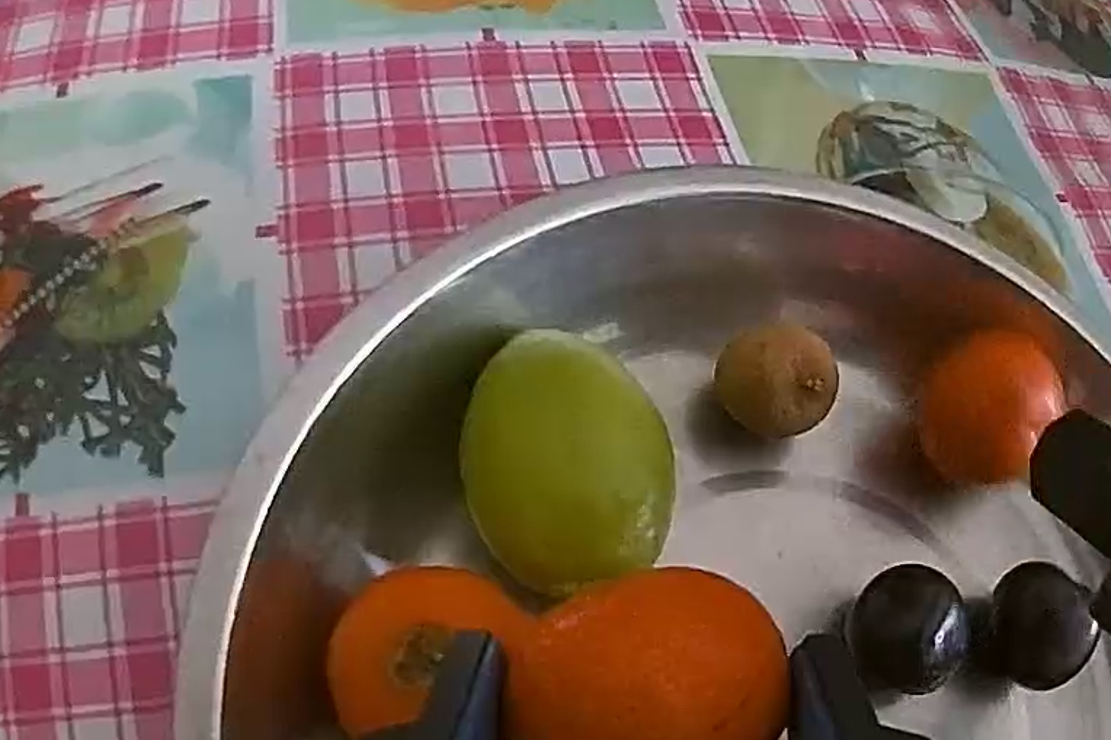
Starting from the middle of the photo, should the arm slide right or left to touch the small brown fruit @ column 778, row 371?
right
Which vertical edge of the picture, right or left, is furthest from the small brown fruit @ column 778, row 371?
left
